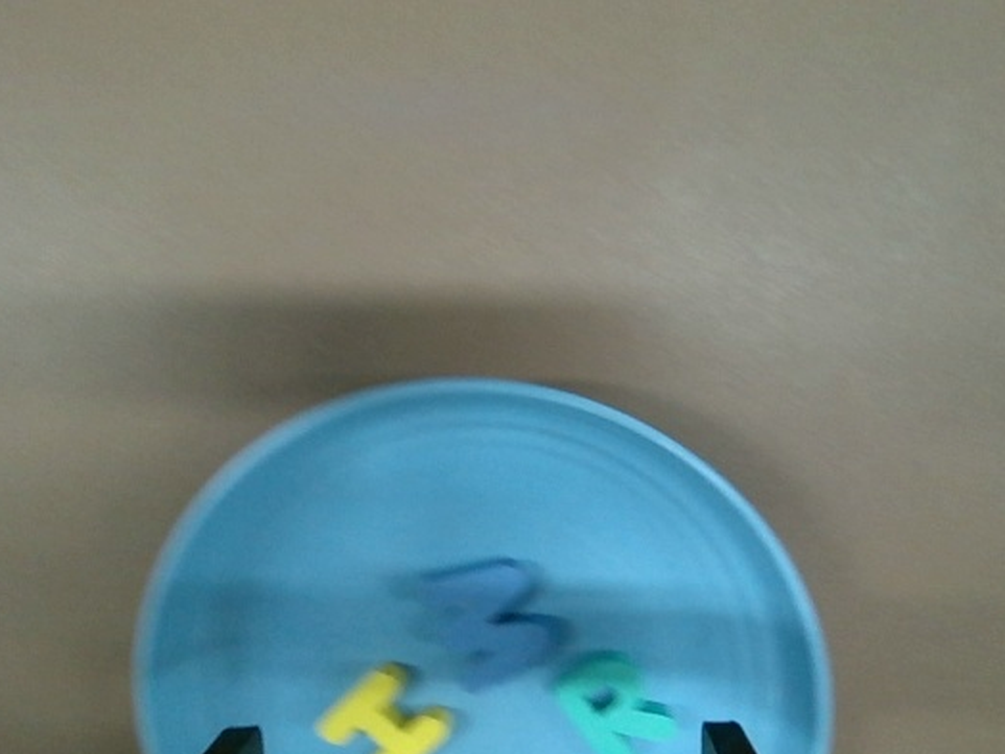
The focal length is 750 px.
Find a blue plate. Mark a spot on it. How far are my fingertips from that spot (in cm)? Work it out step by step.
Where the fingertips would meet: pixel (484, 733), depth ≈ 16.4 cm
Blue plate: pixel (288, 574), depth ≈ 22.5 cm
Forward = object depth - fingertip depth = 22.5 - 16.4 = 6.1 cm
Right of the fingertips ≈ -6.3 cm
Down from the fingertips ≈ -2.6 cm
Total distance = √(forward² + right² + down²) = √(6.1² + (-6.3)² + (-2.6)²) = 9.1 cm
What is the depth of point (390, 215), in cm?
20.8
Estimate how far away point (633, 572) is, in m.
0.220
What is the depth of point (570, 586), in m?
0.223
